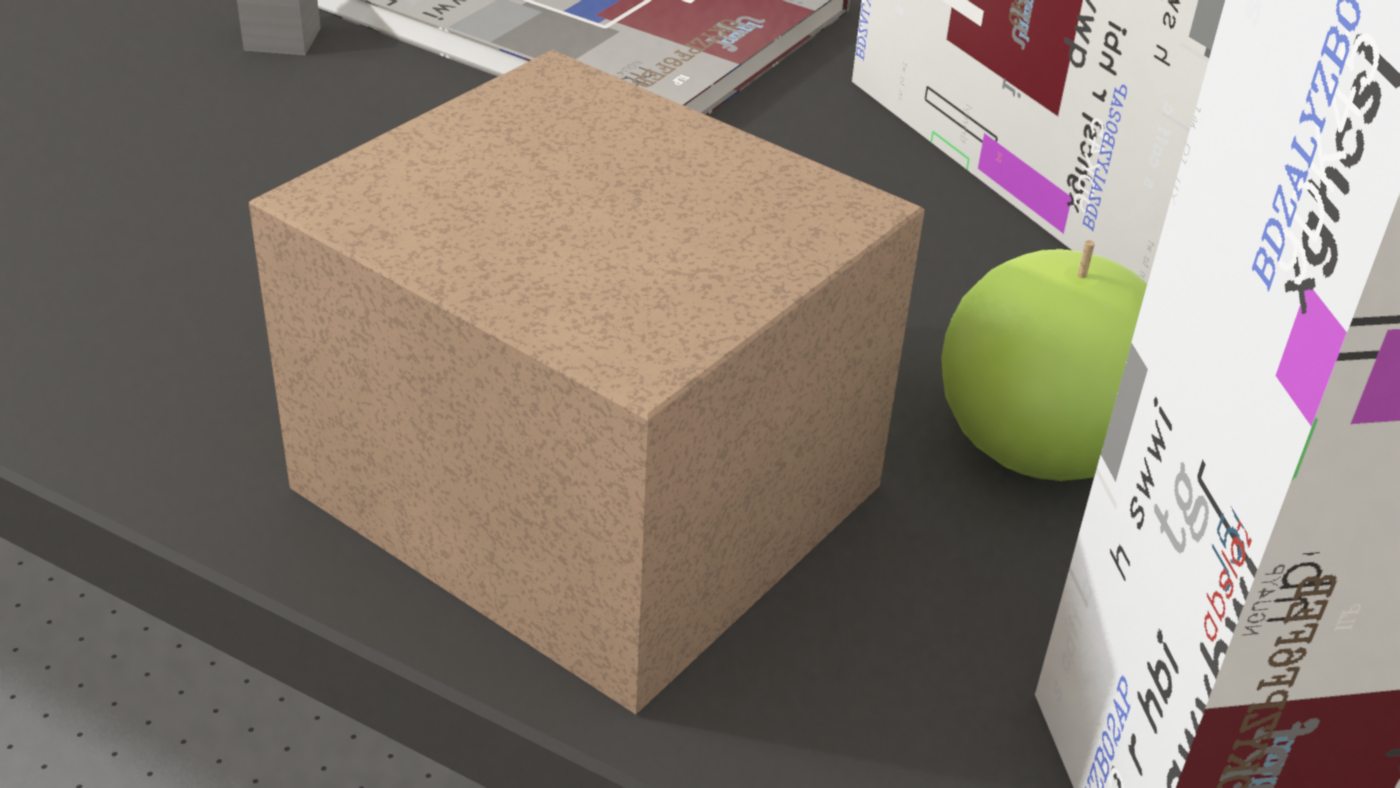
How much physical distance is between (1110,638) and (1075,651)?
20mm

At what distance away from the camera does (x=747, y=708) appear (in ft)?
1.227

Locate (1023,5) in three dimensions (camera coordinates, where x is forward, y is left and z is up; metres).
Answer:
(0.518, -0.104, 0.125)

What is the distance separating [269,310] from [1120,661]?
0.210 meters

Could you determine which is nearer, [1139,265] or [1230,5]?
[1230,5]

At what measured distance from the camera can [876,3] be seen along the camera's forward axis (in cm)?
58.7

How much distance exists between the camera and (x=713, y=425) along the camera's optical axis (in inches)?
13.34

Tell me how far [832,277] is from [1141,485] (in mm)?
82

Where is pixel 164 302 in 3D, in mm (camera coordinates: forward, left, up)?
(484, 161, 27)

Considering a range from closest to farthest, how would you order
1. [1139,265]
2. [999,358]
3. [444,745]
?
1. [444,745]
2. [999,358]
3. [1139,265]

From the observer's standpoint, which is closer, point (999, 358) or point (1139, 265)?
point (999, 358)

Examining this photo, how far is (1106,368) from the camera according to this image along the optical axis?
404 mm

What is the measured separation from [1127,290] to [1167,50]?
94mm

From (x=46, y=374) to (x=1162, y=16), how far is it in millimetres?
335

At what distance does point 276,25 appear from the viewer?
0.603 meters

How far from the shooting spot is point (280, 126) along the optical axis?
0.568 m

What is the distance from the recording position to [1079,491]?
0.439 metres

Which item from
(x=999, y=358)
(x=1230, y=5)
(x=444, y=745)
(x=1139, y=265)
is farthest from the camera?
(x=1139, y=265)

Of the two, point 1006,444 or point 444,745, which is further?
point 1006,444

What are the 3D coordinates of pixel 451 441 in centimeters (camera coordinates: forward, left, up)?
(36.3, 5.6, -1.1)

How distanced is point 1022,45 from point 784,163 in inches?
6.54

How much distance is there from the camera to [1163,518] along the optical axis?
0.306 metres

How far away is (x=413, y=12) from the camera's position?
0.616 meters
